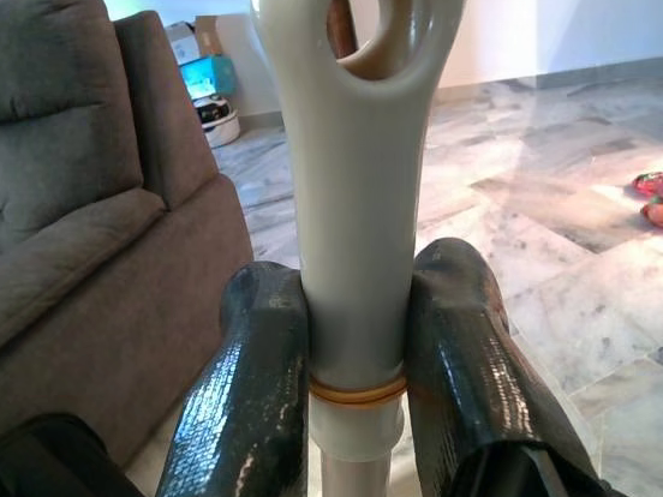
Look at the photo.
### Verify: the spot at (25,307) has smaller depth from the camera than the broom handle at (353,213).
No.

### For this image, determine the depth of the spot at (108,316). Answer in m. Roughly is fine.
Approx. 0.87 metres.

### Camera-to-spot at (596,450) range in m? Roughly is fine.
Approx. 0.86 metres.

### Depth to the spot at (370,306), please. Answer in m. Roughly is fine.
Approx. 0.08 metres.

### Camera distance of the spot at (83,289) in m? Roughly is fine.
Approx. 0.84 metres.

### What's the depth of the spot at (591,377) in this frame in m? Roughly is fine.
Approx. 0.98 metres.

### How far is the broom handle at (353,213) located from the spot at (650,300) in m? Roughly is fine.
Approx. 1.26 metres.

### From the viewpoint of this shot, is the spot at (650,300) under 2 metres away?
Yes.

